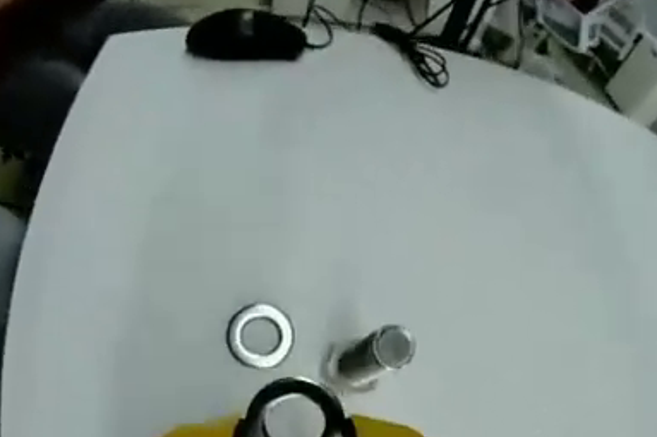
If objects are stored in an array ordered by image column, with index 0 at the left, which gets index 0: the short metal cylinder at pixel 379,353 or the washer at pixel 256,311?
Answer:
the washer
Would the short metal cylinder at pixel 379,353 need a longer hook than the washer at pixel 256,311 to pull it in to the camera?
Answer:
no
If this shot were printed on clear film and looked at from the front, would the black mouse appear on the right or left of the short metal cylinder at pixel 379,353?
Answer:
left
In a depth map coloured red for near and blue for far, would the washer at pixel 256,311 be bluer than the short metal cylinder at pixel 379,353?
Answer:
yes
